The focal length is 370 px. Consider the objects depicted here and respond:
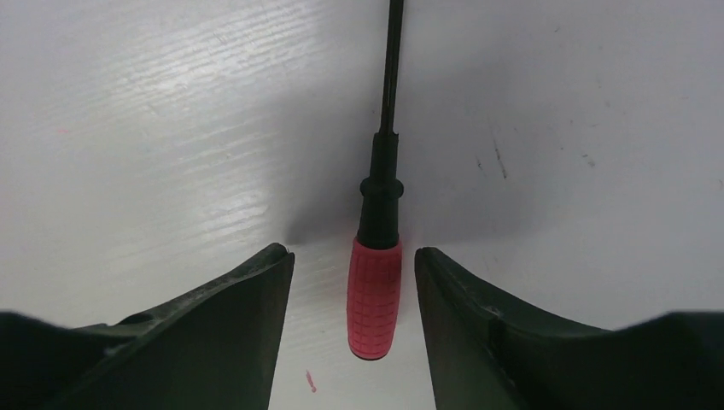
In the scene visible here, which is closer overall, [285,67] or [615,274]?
[285,67]

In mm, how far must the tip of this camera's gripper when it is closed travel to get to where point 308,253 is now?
24

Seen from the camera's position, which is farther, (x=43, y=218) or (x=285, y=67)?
(x=43, y=218)

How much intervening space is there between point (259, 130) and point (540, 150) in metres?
0.109

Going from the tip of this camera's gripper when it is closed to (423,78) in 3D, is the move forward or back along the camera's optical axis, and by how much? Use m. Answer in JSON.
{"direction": "back", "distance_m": 0.018}

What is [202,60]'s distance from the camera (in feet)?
0.416

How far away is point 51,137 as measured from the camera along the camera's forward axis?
0.137 m

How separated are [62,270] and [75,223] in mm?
27

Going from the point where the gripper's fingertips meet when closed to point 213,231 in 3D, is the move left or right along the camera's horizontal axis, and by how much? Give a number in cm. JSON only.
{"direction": "left", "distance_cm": 5.9}

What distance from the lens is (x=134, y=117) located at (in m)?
0.135

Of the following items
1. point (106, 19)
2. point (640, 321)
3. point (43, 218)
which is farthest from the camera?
point (640, 321)

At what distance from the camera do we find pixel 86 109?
133 mm

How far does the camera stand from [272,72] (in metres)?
0.129

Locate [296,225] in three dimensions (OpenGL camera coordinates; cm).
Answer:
(-2.6, -0.9, -15.6)

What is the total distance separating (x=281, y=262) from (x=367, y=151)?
0.053m

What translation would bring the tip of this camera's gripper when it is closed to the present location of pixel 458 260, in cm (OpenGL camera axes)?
(4.7, -0.7, -1.6)

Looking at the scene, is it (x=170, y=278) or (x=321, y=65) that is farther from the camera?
(x=170, y=278)

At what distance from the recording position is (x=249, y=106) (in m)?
0.134

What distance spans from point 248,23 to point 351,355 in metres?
0.157

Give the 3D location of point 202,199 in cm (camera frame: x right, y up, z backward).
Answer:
(-6.4, 0.2, -15.0)

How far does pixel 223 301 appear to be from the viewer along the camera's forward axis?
3.25 inches

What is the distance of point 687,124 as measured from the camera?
0.140 meters

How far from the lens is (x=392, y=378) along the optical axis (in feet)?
0.649

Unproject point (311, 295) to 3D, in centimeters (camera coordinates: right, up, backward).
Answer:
(-2.2, -4.3, -17.2)

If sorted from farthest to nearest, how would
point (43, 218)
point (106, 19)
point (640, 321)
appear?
point (640, 321) → point (43, 218) → point (106, 19)

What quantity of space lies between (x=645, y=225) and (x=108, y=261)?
0.776 feet

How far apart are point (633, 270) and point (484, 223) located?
0.258ft
